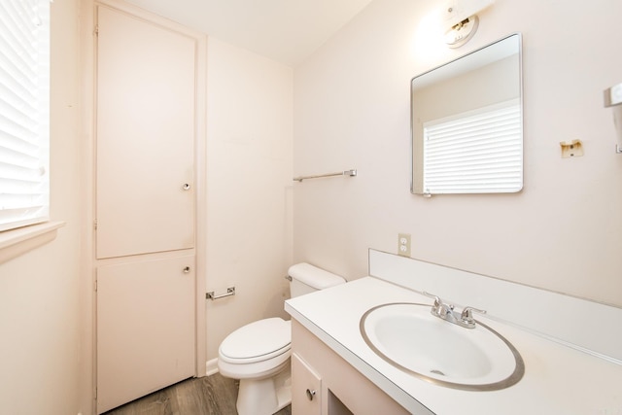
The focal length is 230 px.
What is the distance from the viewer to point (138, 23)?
1.37 metres

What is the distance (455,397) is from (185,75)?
202 centimetres

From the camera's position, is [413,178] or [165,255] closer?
[413,178]

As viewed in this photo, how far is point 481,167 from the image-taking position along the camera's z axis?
90 centimetres

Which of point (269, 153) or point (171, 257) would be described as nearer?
point (171, 257)

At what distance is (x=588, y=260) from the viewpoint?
69cm

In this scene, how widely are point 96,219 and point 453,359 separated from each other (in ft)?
6.01

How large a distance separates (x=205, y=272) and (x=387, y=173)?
1.37 meters

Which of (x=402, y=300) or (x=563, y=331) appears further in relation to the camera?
(x=402, y=300)

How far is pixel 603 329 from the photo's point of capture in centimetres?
65

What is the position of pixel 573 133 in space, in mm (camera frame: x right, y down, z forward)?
(813, -228, 708)

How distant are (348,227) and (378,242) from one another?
0.24 m

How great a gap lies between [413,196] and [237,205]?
4.03 ft

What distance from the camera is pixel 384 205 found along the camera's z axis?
1261 millimetres

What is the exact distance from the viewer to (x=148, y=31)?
1.40m

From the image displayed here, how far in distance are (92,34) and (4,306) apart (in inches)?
55.8

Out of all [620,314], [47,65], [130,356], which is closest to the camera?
[620,314]

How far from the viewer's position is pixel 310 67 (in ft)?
5.92

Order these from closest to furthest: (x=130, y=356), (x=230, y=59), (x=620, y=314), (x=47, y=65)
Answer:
(x=620, y=314) → (x=47, y=65) → (x=130, y=356) → (x=230, y=59)

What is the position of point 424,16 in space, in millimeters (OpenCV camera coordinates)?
(528, -892, 1066)

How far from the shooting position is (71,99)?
110cm

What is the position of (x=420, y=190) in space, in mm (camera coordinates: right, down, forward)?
(524, -84, 1098)

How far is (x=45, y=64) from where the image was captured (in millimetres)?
833
